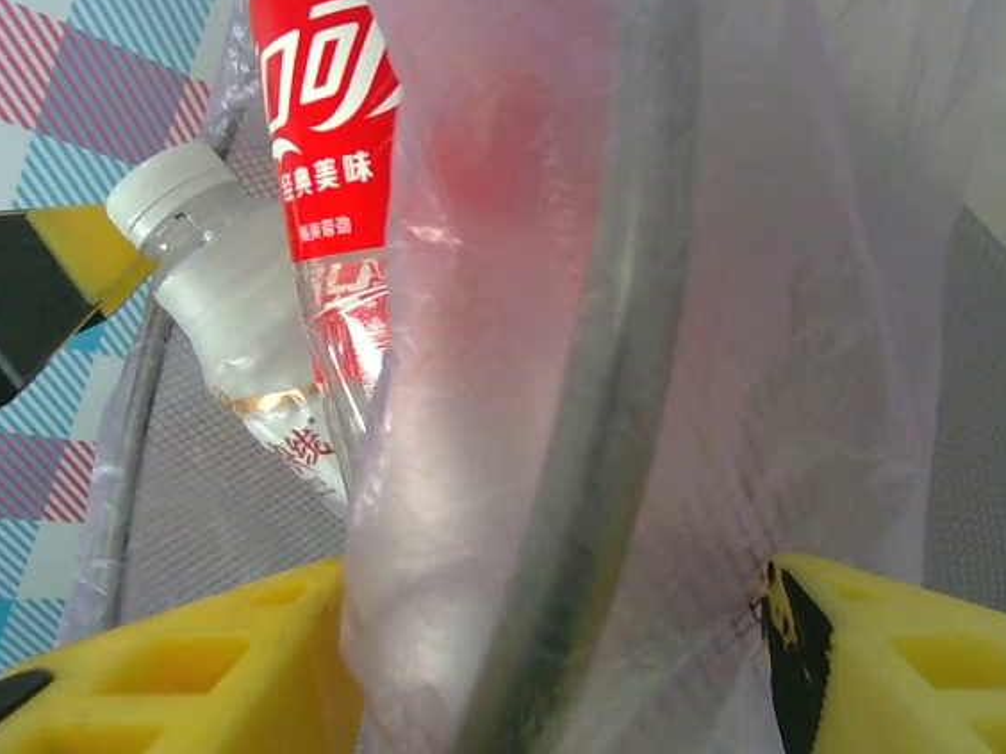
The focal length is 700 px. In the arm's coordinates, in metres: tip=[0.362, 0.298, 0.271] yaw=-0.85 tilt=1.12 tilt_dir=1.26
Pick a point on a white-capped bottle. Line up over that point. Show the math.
White-capped bottle: at (207, 255)
Where the gripper would land: (566, 592)
Gap right in the image ≈ -0.141 m
Gap up in the image ≈ 0.106 m
Image right, in the arm's axes = (cos(yaw), sin(yaw)) = (cos(-0.85), sin(-0.85)) = (0.660, -0.751)
Image up, in the arm's axes = (-sin(yaw), cos(yaw)) = (0.751, 0.660)
Move = gap right × image right + gap up × image up = -0.141 × (0.660, -0.751) + 0.106 × (0.751, 0.660) = (-0.013, 0.176) m
New position = tip + move = (0.362, 0.298) + (-0.013, 0.176) = (0.349, 0.474) m
Length of the move = √((-0.013)² + 0.176²) = 0.176 m
Lined up already (within 0.02 m)? 0.176 ≥ 0.02, so no
